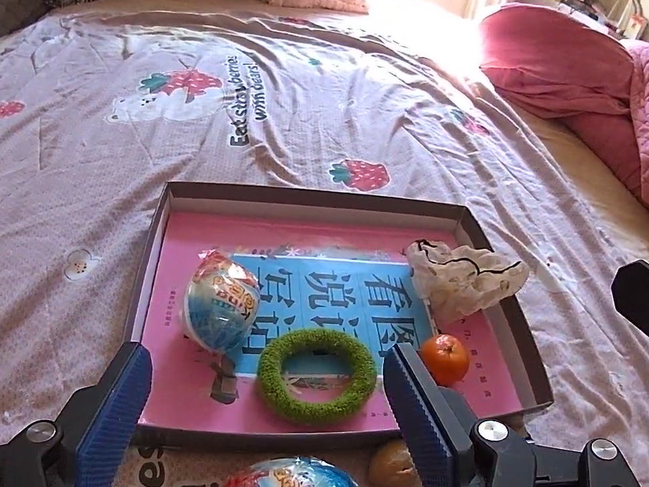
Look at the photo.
required jaw opening for the toy egg at pixel x=220, y=306 ... 47 millimeters
the orange at pixel x=445, y=356 depth estimate ... 255 millimeters
